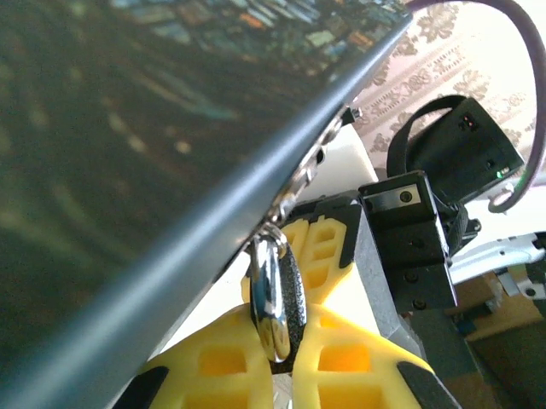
From the viewpoint, point (437, 300) is farther than the dark box located at (129, 128) by approximately 10.9 centimetres.
The photo places the padlock located at (271, 294) at a depth of 7.7 centimetres.
The difference in camera distance, point (316, 356) minus point (1, 183), is 2.4 centimetres.
